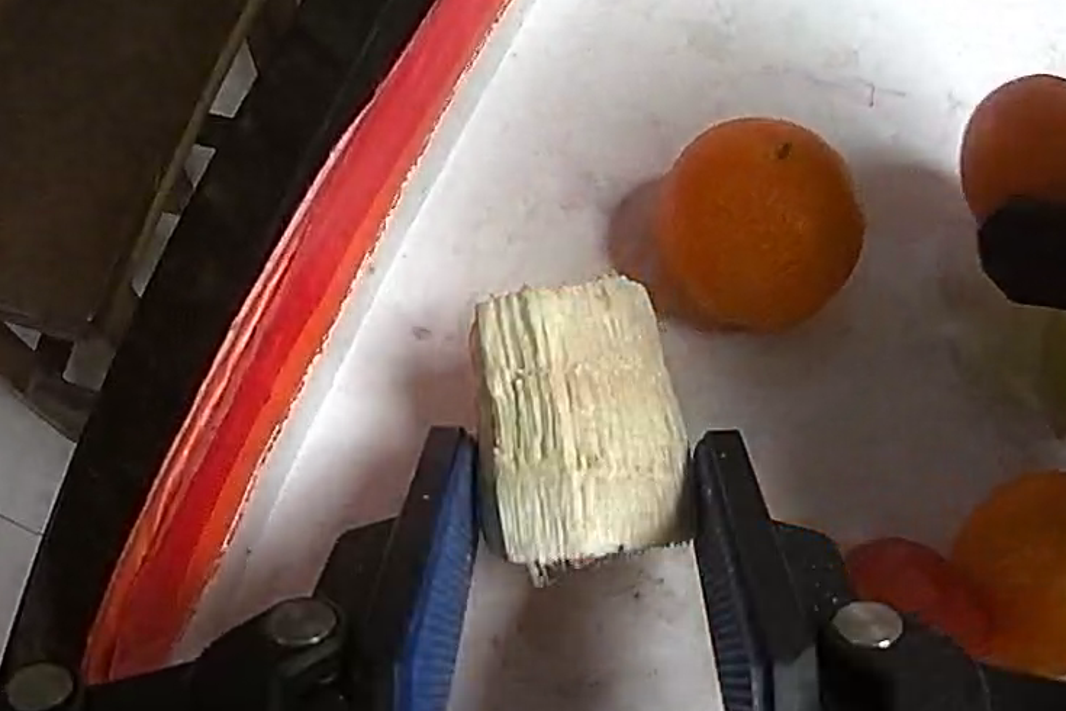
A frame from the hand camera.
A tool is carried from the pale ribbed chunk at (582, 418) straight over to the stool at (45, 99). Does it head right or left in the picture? left
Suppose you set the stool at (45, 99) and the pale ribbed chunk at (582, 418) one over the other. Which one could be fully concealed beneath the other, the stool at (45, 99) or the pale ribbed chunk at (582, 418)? the pale ribbed chunk
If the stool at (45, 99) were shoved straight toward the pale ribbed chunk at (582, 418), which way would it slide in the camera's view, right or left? right
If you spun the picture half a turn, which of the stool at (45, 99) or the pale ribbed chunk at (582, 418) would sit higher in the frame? the pale ribbed chunk
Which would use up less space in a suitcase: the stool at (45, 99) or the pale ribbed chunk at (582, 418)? the pale ribbed chunk
